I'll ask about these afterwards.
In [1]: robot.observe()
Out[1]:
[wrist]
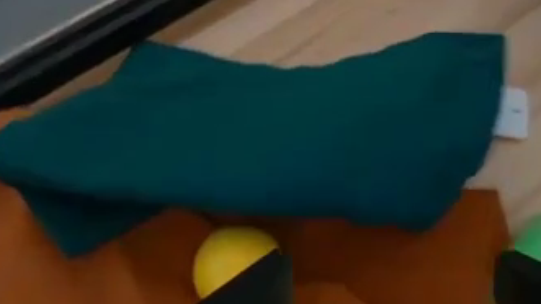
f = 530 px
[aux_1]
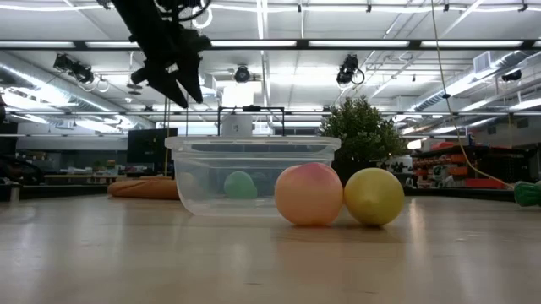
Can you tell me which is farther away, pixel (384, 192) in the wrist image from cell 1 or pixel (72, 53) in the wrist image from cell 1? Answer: pixel (72, 53) in the wrist image from cell 1
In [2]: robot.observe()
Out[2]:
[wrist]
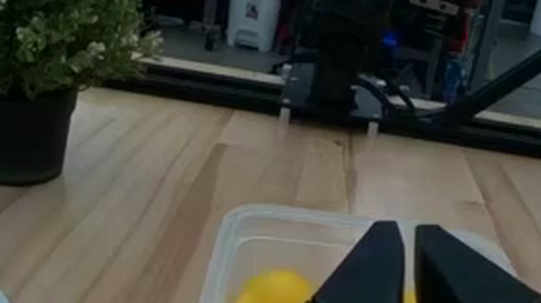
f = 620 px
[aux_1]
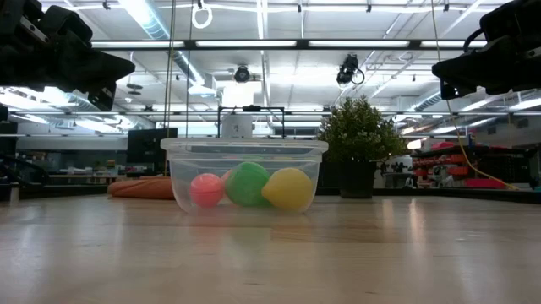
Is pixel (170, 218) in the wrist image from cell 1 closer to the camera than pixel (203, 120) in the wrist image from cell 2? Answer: Yep.
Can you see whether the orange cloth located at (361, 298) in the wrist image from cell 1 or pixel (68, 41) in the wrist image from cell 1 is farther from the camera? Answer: pixel (68, 41) in the wrist image from cell 1
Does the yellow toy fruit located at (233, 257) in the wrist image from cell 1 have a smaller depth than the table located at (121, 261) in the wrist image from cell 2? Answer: Yep.
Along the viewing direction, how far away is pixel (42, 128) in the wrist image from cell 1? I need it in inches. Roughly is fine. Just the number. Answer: 10
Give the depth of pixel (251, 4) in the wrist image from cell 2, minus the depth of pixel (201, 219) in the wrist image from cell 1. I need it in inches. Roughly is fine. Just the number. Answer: 160
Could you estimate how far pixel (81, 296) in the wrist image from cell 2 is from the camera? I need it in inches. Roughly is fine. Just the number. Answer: 16
